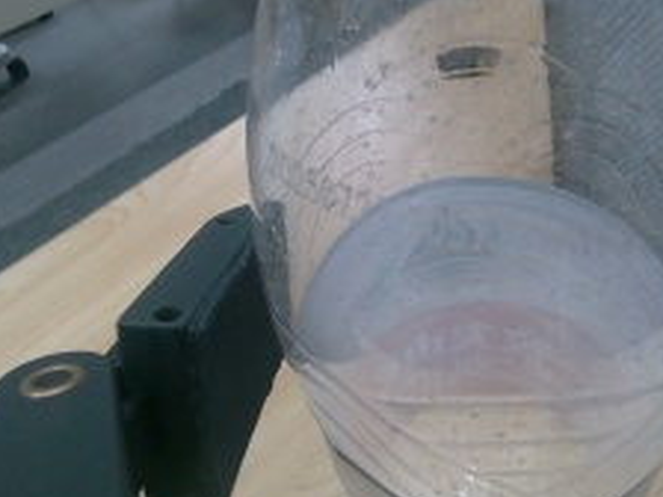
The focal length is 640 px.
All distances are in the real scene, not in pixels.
The spot at pixel (244, 81) and the spot at pixel (128, 39): distance?
Just about 0.47 m.
How much is the distance from the spot at pixel (131, 54) to the spot at pixel (217, 468)?
About 1.91 m.
How far from the spot at pixel (113, 72) is the spot at pixel (187, 72)?
About 0.22 m apart.
Can you tell how far the spot at pixel (217, 468) is from the camera?
Roughly 0.08 m from the viewpoint.
